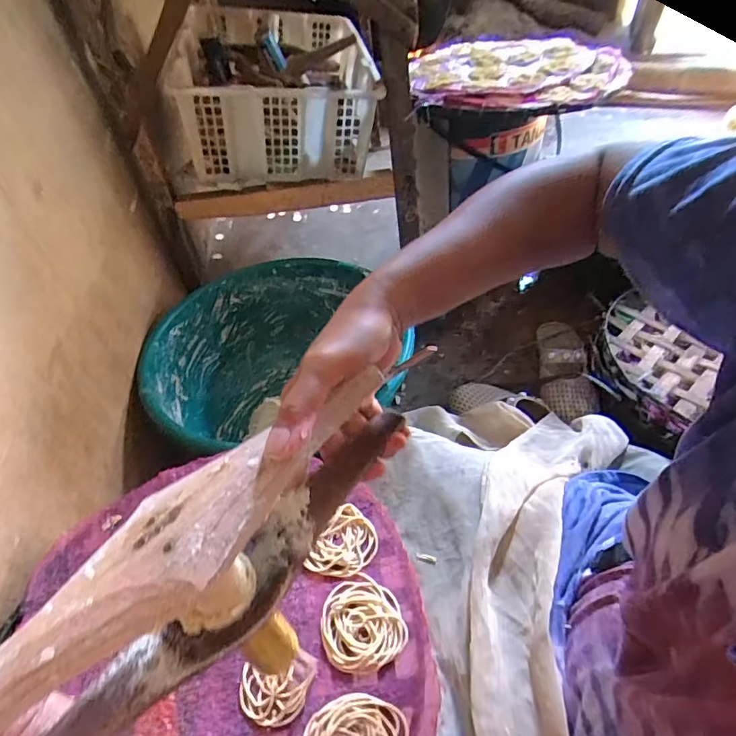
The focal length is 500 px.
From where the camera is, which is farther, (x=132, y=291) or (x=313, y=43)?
(x=313, y=43)

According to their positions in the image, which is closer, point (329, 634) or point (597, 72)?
point (329, 634)

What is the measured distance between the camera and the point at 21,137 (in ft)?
2.03

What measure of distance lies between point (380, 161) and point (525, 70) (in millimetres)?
828

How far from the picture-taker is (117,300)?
777mm

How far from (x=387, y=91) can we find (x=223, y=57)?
0.42 metres

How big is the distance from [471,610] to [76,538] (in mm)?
389

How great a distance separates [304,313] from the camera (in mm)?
1022

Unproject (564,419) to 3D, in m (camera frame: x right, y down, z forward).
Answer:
(0.321, 0.084, 0.816)

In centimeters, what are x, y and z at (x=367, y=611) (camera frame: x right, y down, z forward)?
(0.0, 20.2, 41.4)

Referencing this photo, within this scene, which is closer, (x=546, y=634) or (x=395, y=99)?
(x=546, y=634)

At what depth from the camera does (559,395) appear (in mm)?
834

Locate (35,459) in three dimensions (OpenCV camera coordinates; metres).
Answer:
(-0.355, 0.098, 0.533)

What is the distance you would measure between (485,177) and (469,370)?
441mm

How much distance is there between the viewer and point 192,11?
0.98 m

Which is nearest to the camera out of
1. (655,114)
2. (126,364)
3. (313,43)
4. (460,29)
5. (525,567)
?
(525,567)

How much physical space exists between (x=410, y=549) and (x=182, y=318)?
605 millimetres

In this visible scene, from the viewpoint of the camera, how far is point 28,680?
216 mm

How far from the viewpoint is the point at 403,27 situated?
34.49 inches

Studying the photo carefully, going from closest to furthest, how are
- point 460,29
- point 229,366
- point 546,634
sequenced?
point 546,634
point 229,366
point 460,29

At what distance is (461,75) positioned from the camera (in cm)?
95.9

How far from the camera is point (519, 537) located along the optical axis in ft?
1.71

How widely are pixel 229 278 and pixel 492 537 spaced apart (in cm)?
68.7
